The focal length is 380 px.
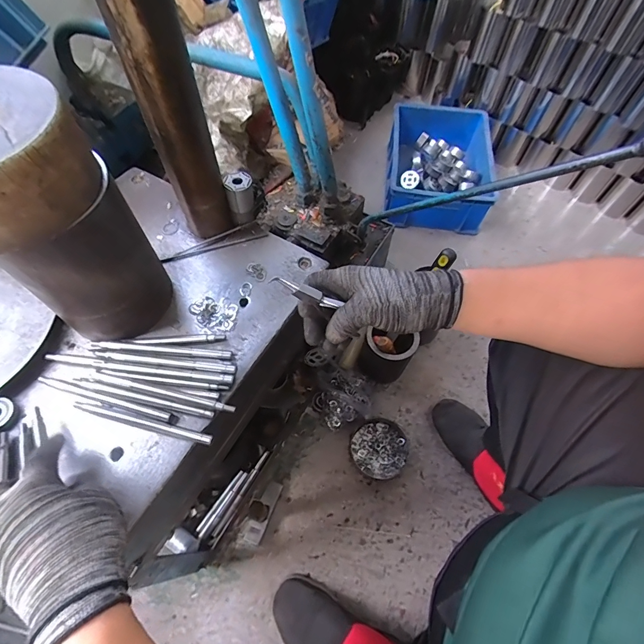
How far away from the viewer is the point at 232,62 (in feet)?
1.879

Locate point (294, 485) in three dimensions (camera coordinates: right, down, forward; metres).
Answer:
(-0.058, 0.342, 0.798)

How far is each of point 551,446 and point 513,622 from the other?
0.226 m

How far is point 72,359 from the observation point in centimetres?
45.1

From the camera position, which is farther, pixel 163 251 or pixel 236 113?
pixel 236 113

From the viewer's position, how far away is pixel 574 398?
443mm

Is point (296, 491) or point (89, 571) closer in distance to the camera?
point (89, 571)

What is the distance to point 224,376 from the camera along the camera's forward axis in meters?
0.435

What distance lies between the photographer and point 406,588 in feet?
2.355

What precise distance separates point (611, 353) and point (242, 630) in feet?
2.430

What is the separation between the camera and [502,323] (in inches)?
15.22

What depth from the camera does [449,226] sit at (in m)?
1.160

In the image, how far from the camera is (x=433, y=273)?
0.378 m

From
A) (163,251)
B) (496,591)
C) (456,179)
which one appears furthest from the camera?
(456,179)

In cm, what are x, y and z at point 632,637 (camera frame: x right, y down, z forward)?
(19.2, 19.5, 23.6)

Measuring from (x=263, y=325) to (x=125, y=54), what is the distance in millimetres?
303

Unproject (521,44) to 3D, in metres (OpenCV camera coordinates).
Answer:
(0.572, -0.794, 1.092)

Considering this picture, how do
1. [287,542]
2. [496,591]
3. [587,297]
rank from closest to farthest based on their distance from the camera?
1. [496,591]
2. [587,297]
3. [287,542]

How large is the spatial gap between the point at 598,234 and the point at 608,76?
44.2cm

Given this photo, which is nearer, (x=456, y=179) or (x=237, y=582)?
(x=237, y=582)

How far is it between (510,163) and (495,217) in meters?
0.315

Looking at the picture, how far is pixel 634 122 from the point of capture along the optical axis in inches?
38.70

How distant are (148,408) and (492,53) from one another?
1.303 m
